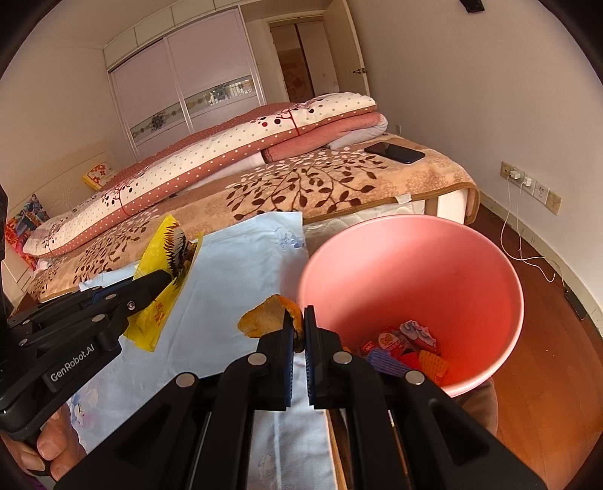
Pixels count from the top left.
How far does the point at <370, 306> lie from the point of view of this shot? 13.1 inches
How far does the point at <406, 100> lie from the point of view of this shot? 58.8 inches
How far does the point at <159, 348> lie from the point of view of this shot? 9.3 inches
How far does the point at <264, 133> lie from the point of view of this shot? 21.9 inches
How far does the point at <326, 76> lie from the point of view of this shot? 105.9 inches
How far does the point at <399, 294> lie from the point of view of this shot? 12.7 inches
